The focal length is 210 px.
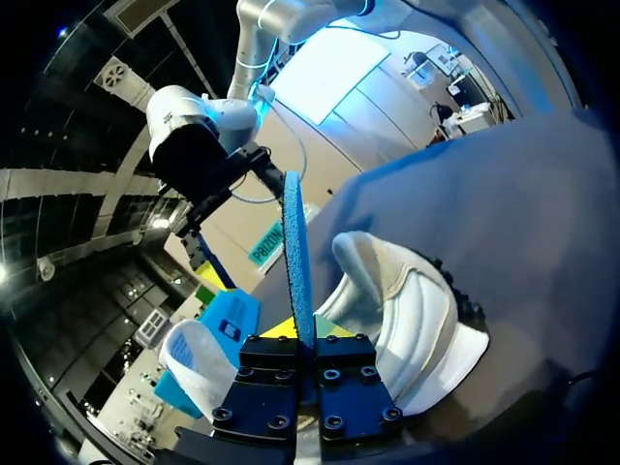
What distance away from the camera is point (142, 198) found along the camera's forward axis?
5.625m

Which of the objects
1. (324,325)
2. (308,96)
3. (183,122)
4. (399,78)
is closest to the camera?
(324,325)

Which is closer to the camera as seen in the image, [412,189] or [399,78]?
[412,189]

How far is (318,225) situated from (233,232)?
5.892ft

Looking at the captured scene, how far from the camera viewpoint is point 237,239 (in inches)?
93.38

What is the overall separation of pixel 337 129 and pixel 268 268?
1599 mm

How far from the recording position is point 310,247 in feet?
2.201

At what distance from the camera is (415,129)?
2.074m

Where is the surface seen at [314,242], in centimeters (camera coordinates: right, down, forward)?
(2.0, 1.7, 67.2)

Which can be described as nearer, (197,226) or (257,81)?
(197,226)

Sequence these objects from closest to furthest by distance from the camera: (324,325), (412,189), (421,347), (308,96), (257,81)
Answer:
(421,347)
(324,325)
(412,189)
(257,81)
(308,96)

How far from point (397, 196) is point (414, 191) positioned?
0.163ft

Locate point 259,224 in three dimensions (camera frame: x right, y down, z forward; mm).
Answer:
(-569, -153, 2327)

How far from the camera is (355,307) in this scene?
0.139 meters

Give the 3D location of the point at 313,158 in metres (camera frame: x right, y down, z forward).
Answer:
(0.054, -0.827, 2.034)

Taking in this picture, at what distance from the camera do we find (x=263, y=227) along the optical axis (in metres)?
2.337

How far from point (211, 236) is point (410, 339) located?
259.2cm

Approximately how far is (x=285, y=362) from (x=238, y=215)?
2389 mm

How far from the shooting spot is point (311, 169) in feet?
6.753

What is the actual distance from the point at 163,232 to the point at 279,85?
7.191m

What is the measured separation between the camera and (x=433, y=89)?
1783 millimetres

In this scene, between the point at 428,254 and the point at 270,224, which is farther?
the point at 270,224

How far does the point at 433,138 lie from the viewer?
211.8 centimetres
